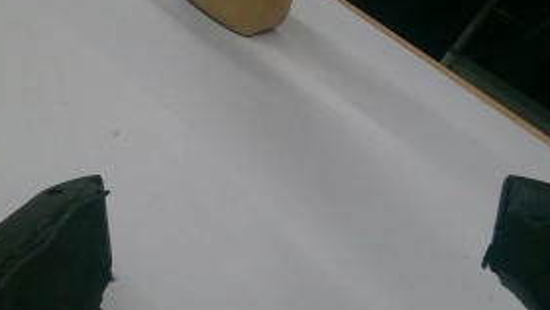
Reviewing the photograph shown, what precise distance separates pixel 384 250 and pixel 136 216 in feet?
0.369

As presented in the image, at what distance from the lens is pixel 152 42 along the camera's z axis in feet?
0.830

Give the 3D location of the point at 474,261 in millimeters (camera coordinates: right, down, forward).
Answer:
(103, 55, 221)

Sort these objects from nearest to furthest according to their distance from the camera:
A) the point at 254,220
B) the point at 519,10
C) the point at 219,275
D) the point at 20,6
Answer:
the point at 219,275 → the point at 254,220 → the point at 20,6 → the point at 519,10

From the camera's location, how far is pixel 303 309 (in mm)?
157

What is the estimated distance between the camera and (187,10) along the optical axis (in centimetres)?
30.4

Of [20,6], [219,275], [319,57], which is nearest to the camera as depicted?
[219,275]

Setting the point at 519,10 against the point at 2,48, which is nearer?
the point at 2,48

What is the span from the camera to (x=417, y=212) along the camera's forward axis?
23.2 cm

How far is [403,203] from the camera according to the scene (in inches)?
9.24

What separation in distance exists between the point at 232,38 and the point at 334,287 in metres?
0.194

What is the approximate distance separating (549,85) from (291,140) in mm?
1690

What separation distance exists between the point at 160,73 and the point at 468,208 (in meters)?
0.196

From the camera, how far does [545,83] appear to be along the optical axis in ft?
5.203

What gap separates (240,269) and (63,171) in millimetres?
76

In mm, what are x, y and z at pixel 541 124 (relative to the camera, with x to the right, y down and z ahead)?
(981, -112, 1594)

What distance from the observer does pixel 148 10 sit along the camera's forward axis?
0.281 metres

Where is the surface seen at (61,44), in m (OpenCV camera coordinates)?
(-0.109, -0.057, 0.216)

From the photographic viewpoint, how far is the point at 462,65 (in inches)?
65.07

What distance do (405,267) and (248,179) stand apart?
0.083m

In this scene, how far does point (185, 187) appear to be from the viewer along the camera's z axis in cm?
17.8

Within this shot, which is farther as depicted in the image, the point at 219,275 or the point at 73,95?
the point at 73,95

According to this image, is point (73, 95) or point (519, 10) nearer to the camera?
point (73, 95)
